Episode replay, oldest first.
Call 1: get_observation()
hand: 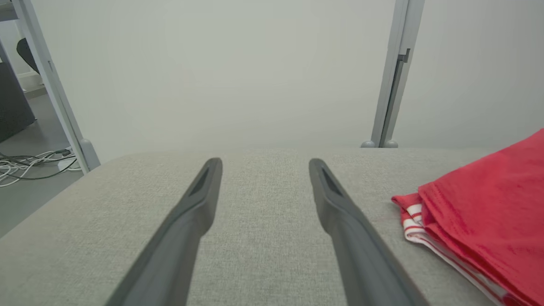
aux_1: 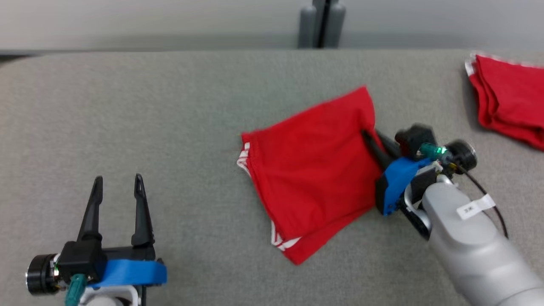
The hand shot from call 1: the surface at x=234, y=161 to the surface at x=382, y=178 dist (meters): 0.231
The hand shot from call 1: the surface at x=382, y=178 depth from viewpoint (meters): 0.317
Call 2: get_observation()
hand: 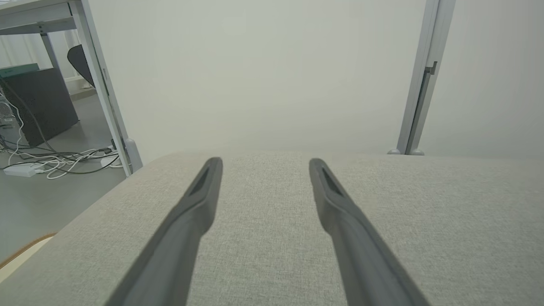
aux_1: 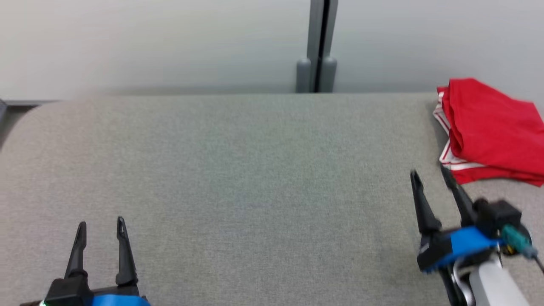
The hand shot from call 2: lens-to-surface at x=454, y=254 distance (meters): 0.226
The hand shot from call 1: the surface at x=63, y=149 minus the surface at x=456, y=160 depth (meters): 0.883
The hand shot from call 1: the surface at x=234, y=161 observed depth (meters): 0.391
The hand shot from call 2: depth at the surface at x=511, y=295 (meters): 0.186
